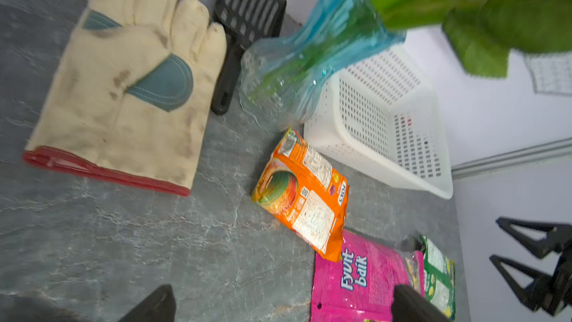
Side offset from my fingertips to the orange bag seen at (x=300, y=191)? In millimetres, please. 30 to the right
gripper pushed 89 mm where it points... still short of the glove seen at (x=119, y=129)? Yes
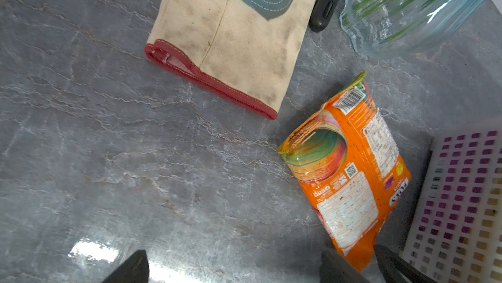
Side offset from my fingertips to the orange bag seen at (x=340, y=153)? In millimetres, please. 107 to the right
gripper pushed 58 mm where it points... still short of the orange bag? Yes
